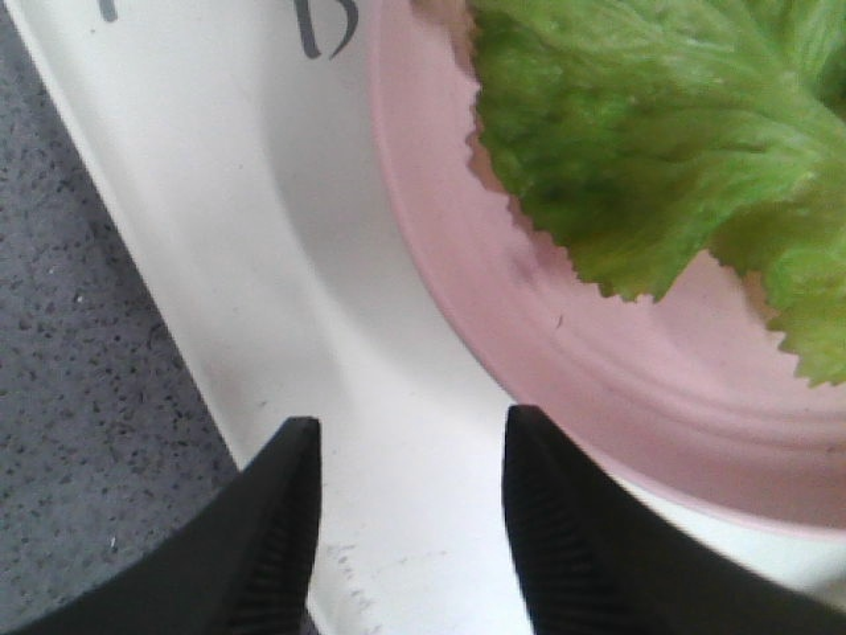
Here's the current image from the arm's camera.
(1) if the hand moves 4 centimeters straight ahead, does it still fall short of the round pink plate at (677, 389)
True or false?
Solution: false
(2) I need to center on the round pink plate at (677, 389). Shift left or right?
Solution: right
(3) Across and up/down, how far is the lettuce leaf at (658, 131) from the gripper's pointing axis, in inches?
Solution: right by 2.0 inches and up by 2.1 inches
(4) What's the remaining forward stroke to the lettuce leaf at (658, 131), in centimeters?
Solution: about 3.7 centimeters
